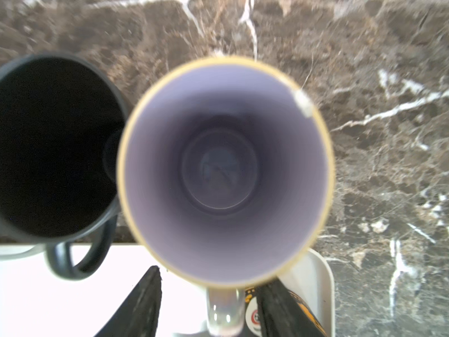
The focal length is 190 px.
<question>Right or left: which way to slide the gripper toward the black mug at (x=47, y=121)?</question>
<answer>left</answer>
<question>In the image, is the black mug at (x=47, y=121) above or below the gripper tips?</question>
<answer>above</answer>
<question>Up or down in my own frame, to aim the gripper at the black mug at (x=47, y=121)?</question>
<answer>up</answer>
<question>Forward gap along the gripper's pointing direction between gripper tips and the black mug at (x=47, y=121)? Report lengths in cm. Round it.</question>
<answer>6 cm</answer>
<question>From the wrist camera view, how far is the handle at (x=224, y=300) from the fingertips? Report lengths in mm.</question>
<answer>13 mm</answer>
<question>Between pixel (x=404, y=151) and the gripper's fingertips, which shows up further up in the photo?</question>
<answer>pixel (x=404, y=151)</answer>
